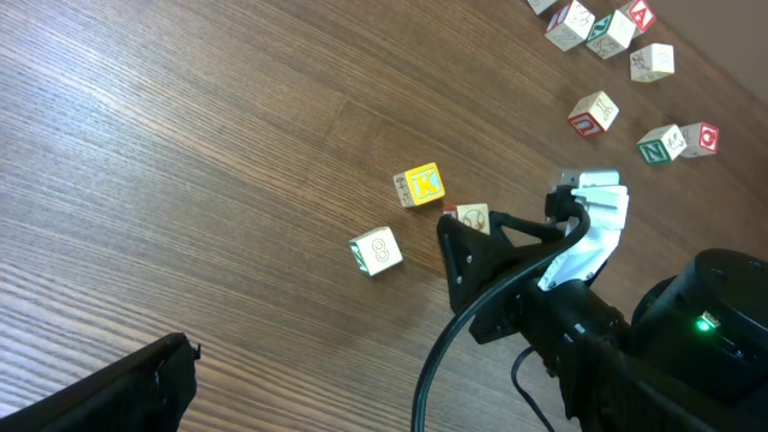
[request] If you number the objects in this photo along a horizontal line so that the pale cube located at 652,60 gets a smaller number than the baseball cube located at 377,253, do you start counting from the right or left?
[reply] right
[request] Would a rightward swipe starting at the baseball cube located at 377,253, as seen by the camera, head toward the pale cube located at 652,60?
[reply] yes
